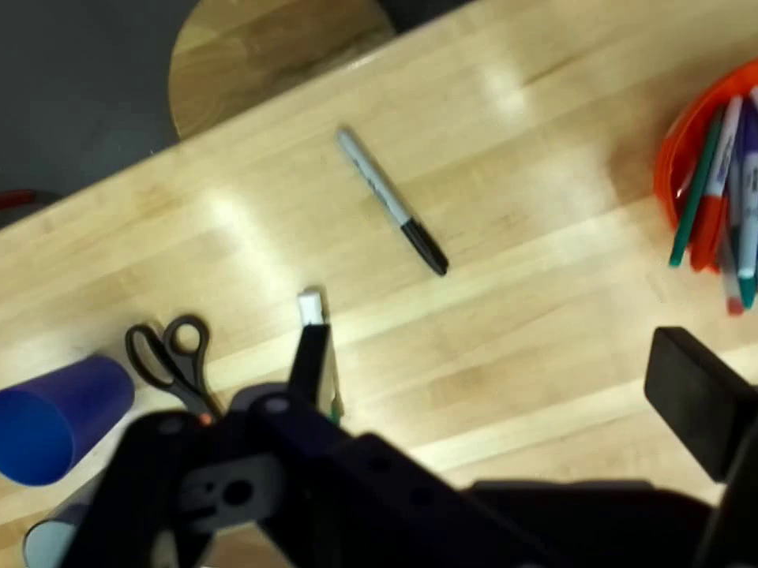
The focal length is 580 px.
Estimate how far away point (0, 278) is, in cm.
51.7
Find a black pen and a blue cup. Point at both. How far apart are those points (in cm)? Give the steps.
Black pen: at (413, 229), depth ≈ 43.6 cm
Blue cup: at (34, 439), depth ≈ 47.9 cm
Offset across the image ≈ 35.4 cm
Depth offset = 47.9 - 43.6 = 4.3 cm
Total distance = √(offset across the image² + depth offset²) = √(35.4² + 4.3²) = 35.7 cm
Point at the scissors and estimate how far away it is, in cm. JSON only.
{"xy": [181, 361], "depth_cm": 49.3}
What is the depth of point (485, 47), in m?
0.415
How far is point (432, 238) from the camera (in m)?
0.446
